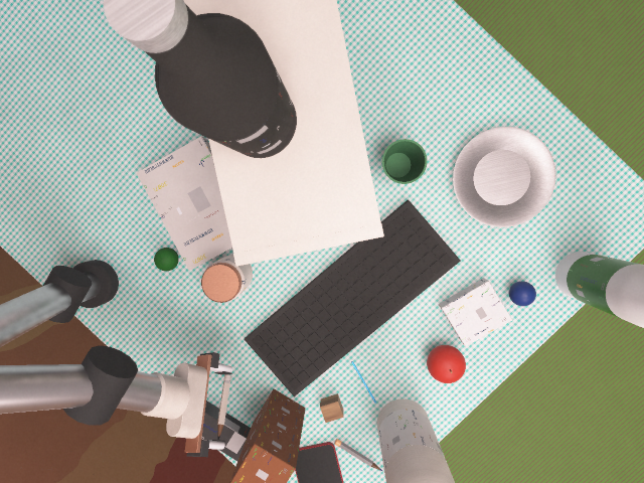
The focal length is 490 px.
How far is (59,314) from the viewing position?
705 millimetres

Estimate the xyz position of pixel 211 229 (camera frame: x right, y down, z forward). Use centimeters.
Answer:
(-17.9, -1.9, 78.5)

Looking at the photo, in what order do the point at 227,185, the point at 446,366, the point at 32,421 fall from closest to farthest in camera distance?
the point at 227,185 < the point at 446,366 < the point at 32,421

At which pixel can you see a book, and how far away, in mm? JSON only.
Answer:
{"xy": [189, 201], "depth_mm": 782}

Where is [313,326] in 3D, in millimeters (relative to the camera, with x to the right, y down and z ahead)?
(-14, 141, 808)

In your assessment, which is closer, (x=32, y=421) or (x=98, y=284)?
(x=98, y=284)

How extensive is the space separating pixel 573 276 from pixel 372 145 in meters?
0.362

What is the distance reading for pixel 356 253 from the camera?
79.5cm

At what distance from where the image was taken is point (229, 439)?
80.9cm

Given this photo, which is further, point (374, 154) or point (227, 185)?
point (374, 154)

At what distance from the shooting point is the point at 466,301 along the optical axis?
78.3cm

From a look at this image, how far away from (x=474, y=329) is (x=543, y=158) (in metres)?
0.289

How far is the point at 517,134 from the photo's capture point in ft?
2.539

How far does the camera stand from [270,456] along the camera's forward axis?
2.125ft

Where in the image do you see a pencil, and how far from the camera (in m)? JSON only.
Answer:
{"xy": [356, 454], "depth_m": 0.832}

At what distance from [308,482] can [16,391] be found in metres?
0.541

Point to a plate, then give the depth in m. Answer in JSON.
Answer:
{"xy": [504, 176], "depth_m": 0.789}

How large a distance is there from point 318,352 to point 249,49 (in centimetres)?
60.7

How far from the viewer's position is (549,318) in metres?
0.810

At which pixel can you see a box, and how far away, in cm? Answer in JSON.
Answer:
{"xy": [475, 312], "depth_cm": 78.4}

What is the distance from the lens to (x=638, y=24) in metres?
1.428
